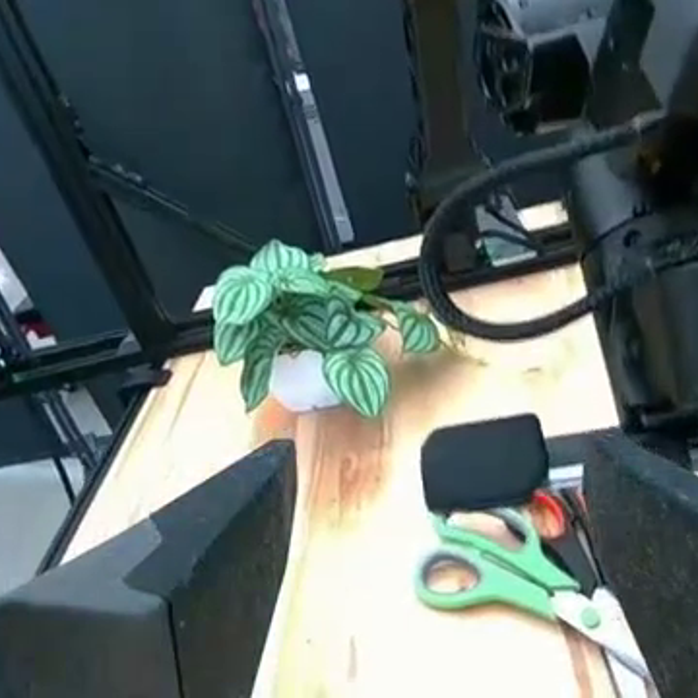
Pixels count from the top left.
<question>How should the jaws travel relative to themselves to get to the scissors at (524, 582) in cm?</question>
<answer>7.2 right; 19.1 down; 19.3 forward</answer>
<question>What is the projected distance from the fingertips to the plant at (291, 307) along the approach direction in cm? Digits only.</question>
<answer>40.4</answer>
<question>gripper has to go left to reach the plant at (291, 307)?</question>
<answer>yes</answer>
